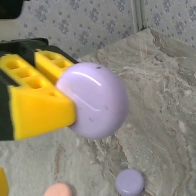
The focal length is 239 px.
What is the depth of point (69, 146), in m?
0.506
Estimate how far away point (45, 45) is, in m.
0.195
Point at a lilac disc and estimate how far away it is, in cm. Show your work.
Position in the image: (129, 181)
Edges: (114, 183), (145, 183)
Span in pixels = 145 - 114 = 31 px
Physical span ≈ 5.0 cm
Distance = focal length × physical span / span in pixels = 239 × 5.0 / 31 = 38.5 cm
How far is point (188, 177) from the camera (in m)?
0.410
